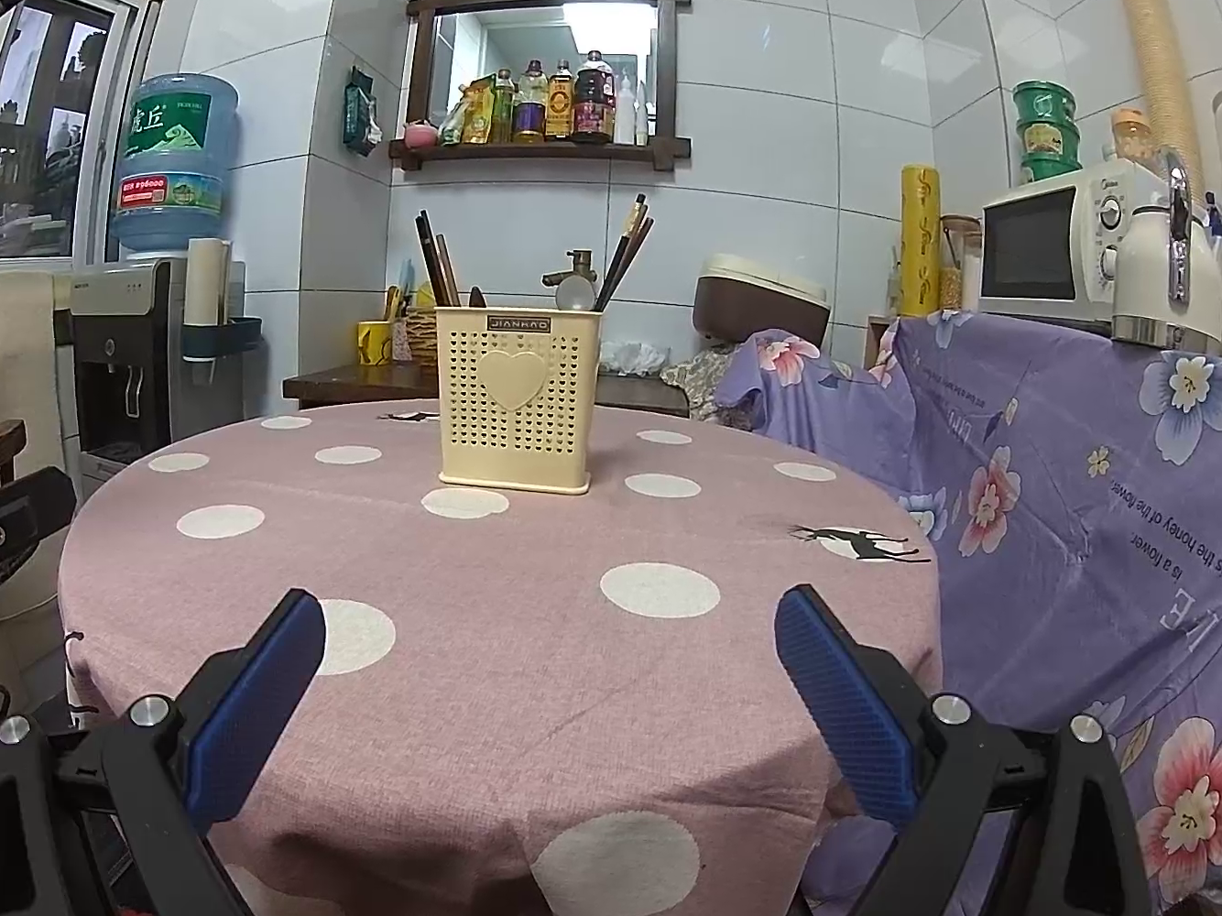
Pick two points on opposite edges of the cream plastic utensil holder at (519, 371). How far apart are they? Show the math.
Physical size ≈ 13.2 cm
Opposite edges: (439, 394), (594, 403)
Size in pixels = sqrt((594 - 439)^2 + (403 - 394)^2) = 155 px
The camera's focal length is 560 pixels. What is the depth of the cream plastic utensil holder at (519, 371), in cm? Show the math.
Depth = focal length * physical size / size in pixels = 560 * 13.2 / 155 = 47.7 cm
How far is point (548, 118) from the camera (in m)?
1.214
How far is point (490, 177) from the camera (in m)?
1.346
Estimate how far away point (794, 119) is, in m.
1.177
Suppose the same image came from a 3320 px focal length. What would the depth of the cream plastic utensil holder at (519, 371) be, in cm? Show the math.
Depth = focal length * physical size / size in pixels = 3320 * 13.2 / 155 = 282.7 cm
